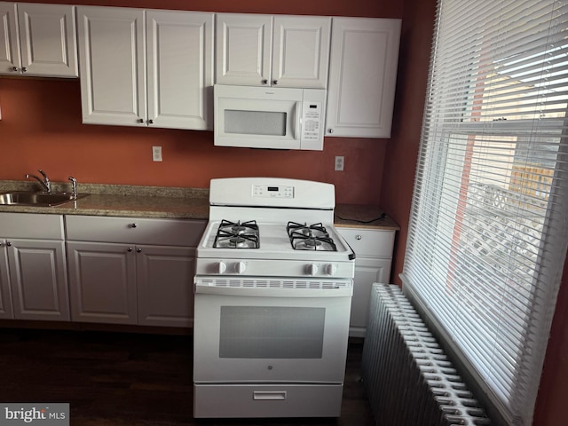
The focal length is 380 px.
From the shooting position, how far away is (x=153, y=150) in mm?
2744

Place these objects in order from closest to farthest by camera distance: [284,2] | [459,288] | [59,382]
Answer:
[459,288]
[59,382]
[284,2]

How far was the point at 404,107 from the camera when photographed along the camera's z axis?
2381 millimetres

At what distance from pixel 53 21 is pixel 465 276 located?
261 centimetres

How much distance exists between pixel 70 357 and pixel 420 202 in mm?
2201

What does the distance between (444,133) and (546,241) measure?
890 millimetres

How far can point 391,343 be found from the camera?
1661mm

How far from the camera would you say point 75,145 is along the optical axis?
273 centimetres

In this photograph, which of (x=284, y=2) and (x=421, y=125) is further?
(x=284, y=2)

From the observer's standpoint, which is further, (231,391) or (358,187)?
(358,187)

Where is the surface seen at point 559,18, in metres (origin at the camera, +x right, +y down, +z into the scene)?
(0.71, -0.50, 0.99)

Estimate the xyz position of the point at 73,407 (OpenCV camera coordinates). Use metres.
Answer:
(-1.04, 0.96, 1.90)

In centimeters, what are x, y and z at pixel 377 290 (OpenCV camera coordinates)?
(49, 41, 200)

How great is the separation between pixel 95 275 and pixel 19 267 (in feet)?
1.54

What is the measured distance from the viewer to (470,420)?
1102 millimetres

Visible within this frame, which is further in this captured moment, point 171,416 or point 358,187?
point 358,187

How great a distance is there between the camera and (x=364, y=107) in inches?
94.2

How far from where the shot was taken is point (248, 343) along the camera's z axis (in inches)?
68.7

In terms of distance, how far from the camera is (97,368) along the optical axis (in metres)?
2.20

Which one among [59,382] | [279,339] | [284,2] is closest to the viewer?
[279,339]

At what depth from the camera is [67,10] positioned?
89.3 inches

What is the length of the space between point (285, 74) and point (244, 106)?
32 cm

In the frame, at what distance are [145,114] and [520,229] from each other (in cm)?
212
